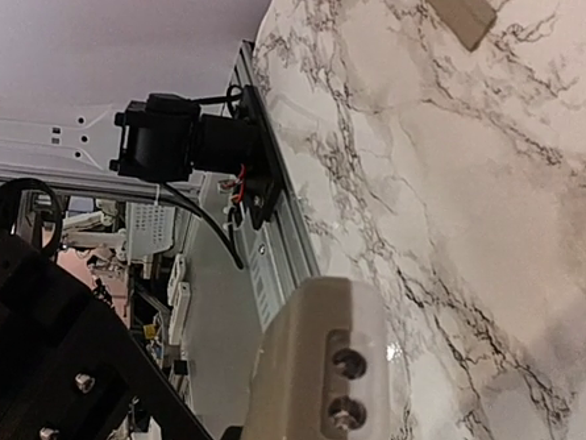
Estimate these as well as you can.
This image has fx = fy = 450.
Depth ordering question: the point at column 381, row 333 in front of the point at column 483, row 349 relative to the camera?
Yep
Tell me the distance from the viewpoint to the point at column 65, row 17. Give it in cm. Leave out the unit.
52.0
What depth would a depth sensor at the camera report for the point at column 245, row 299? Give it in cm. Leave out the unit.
48.8
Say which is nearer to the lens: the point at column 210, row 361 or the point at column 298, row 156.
point at column 298, row 156
